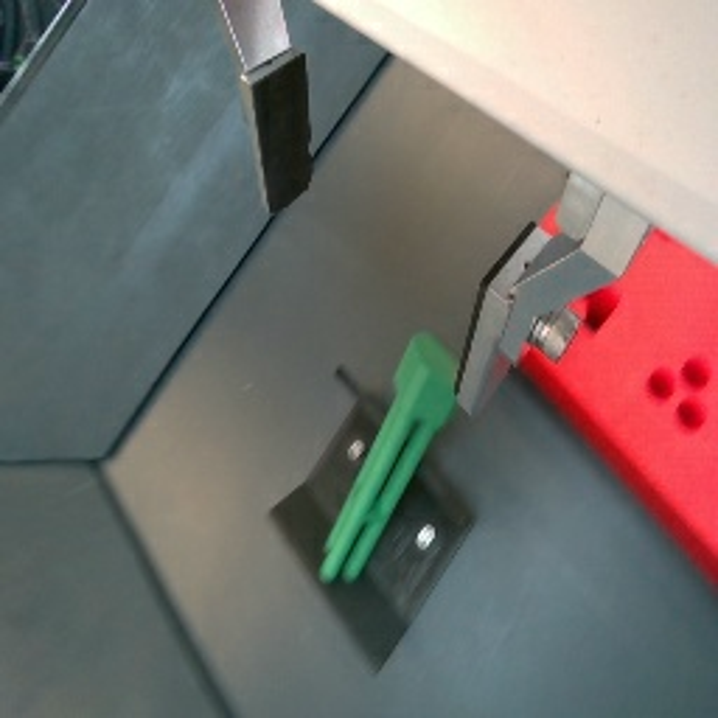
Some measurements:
How far from the camera would you say the surface at (85,466) is (cm)? Answer in JSON.
=> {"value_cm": 43.8}
Measure the straight-line distance from the surface at (217,256) to the surface at (654,685). In cm, please. Answer in JSON.
=> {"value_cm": 43.2}
What's the spatial distance between the surface at (222,96) and the fixture located at (380,551) (cm)? Answer in JSON.
=> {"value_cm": 33.5}
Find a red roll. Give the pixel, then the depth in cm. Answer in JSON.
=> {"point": null, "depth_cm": null}
